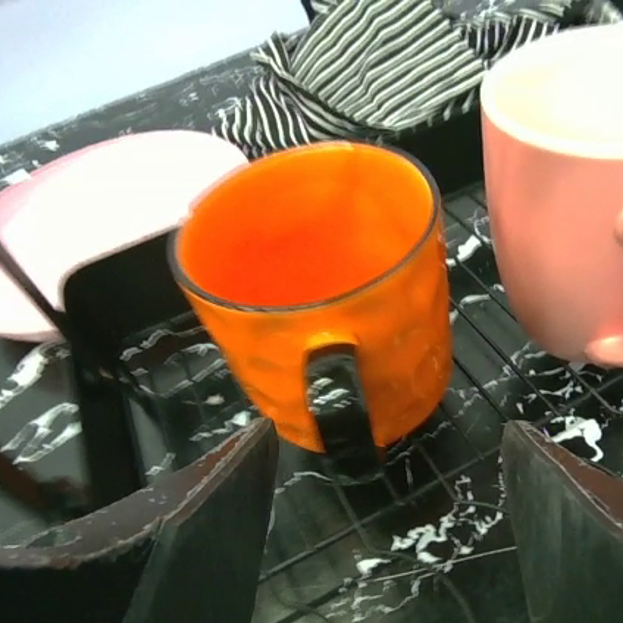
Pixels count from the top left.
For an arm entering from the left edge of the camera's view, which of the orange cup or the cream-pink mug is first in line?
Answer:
the orange cup
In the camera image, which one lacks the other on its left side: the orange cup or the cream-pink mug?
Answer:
the orange cup
